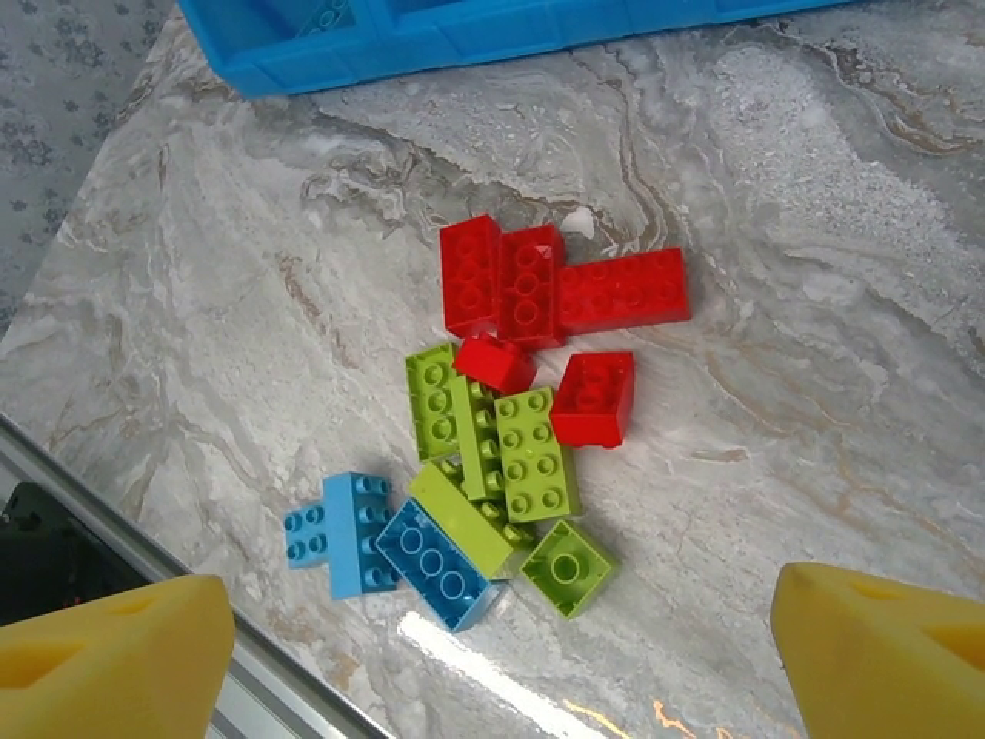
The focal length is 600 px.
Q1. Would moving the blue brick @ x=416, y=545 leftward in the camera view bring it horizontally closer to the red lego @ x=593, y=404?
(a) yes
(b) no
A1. b

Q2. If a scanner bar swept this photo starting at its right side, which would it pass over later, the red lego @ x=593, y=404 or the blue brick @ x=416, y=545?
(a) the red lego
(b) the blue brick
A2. b

